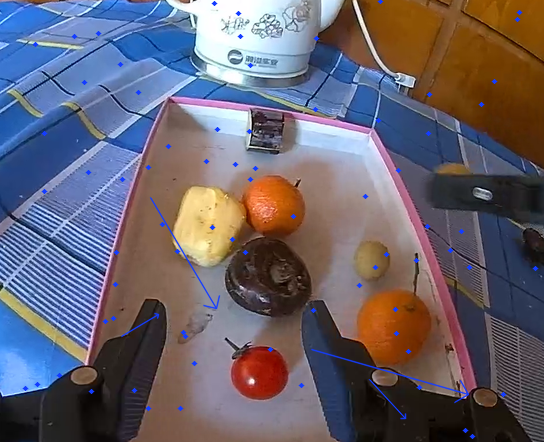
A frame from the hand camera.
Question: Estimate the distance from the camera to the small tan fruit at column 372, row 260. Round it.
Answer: Looks like 21 cm.

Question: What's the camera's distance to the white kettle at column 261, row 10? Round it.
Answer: Estimated at 33 cm.

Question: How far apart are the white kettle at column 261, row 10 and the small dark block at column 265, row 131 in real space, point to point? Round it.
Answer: The distance is about 16 cm.

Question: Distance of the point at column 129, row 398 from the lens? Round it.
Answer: Roughly 7 cm.

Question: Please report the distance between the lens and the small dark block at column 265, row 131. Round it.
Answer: I'd estimate 27 cm.

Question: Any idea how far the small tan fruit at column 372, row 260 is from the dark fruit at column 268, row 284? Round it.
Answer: Roughly 7 cm.

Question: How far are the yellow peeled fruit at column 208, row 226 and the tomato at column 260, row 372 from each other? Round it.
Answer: Around 9 cm.

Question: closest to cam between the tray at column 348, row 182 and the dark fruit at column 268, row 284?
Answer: The dark fruit is nearer.

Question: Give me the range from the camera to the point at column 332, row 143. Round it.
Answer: 32 cm from the camera.

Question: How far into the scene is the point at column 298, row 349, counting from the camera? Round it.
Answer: It's roughly 18 cm from the lens.

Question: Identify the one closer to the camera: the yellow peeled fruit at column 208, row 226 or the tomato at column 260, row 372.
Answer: The tomato, by the look of it.

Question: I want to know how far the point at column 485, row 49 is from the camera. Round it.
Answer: 44 cm from the camera.

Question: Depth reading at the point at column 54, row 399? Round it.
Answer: 6 cm or so.

